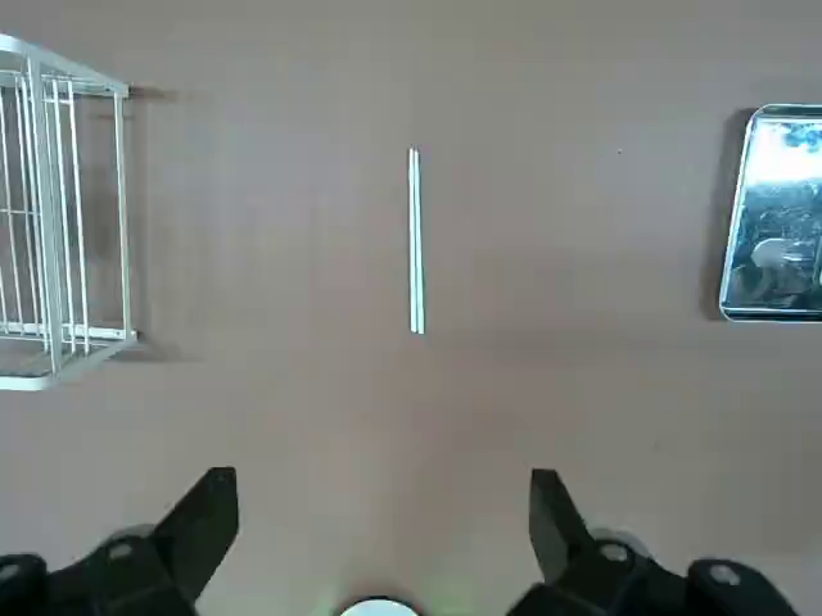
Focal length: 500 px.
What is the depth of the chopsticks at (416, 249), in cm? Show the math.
Actual size: about 23.2 cm
Edges: (415, 148), (417, 334)
Size in pixels = sqrt((417 - 415)^2 + (334 - 148)^2) = 186 px
Depth = focal length * actual size / size in pixels = 500 * 23.2 / 186 = 62.4 cm
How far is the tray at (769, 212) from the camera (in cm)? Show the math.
Actual size: about 26.6 cm
Edges: (769, 104), (769, 321)
Size in pixels = 321 - 104 = 217 px
Depth = focal length * actual size / size in pixels = 500 * 26.6 / 217 = 61.3 cm
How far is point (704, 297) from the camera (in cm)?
64.4
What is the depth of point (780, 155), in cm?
60.4
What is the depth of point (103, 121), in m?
0.591
